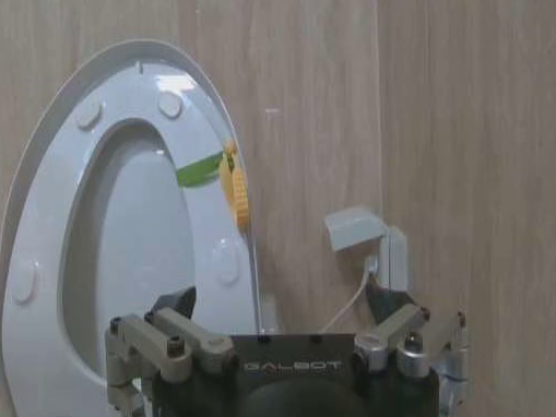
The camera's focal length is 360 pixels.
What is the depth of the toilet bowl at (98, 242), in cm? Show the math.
Real size ≈ 37.4 cm
Edge pixels: (0, 248), (249, 235)
Size in the image = √((249 - 0)² + (248 - 235)²) = 249 px
Distance = focal length · real size / size in the image = 360 · 37.4 / 249 = 54.1 cm
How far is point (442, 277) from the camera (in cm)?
56.1
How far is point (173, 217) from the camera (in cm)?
56.8
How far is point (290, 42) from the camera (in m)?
0.83
